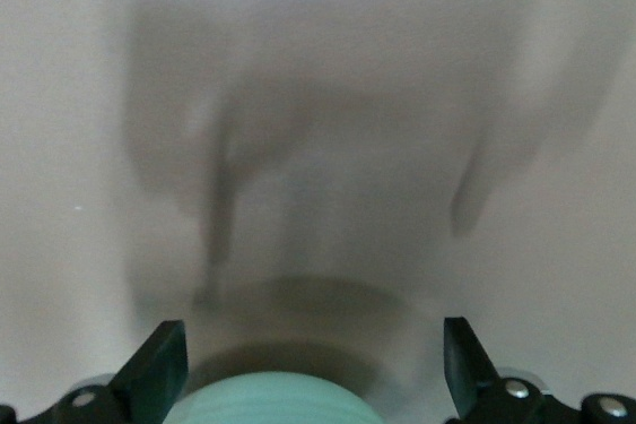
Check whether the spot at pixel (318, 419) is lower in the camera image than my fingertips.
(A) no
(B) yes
(B) yes

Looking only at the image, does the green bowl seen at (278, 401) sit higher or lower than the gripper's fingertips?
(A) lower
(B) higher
(A) lower

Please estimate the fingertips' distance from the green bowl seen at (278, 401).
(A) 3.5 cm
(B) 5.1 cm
(A) 3.5 cm

